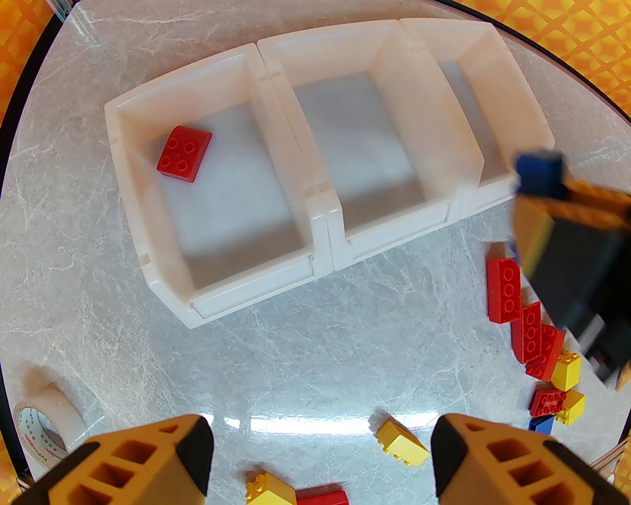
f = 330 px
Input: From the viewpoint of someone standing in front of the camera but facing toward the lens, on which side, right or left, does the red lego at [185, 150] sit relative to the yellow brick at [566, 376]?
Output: right
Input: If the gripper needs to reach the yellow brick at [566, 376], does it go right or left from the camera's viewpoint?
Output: right
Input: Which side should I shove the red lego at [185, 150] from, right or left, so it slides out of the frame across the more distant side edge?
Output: left
